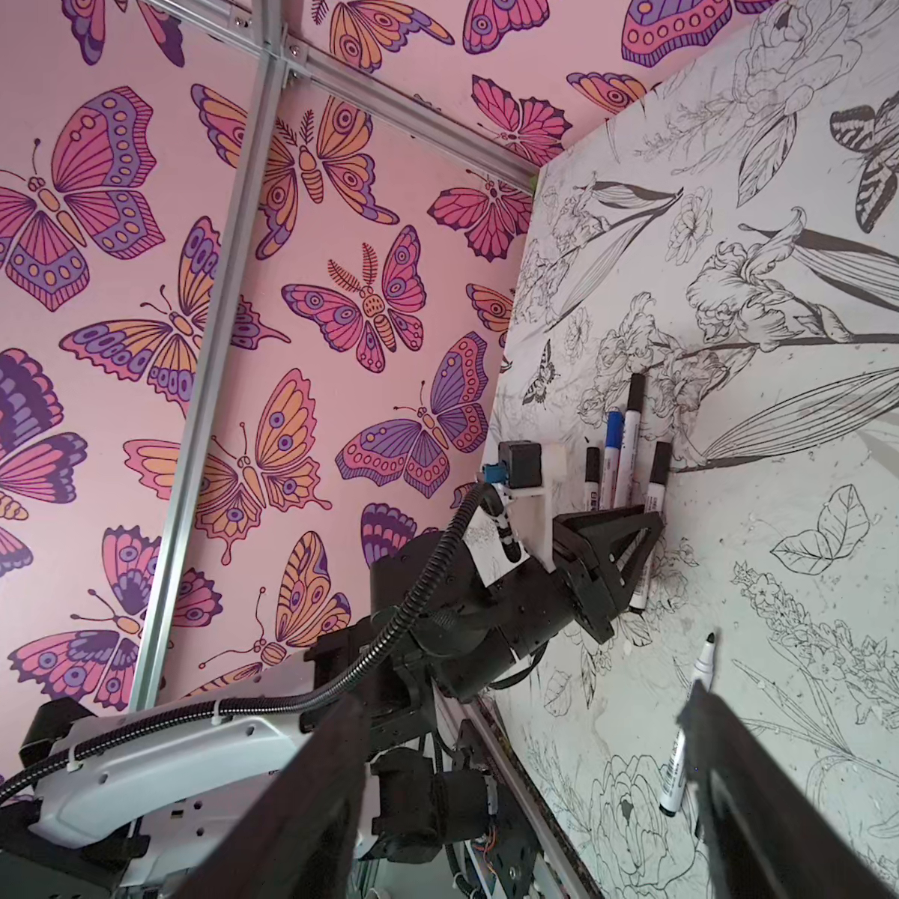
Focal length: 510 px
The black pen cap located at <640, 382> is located 41.0 centimeters from the end effector's fingertips.
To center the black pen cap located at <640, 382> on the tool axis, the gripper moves 11.4 centimeters to the right and 8.3 centimeters down.
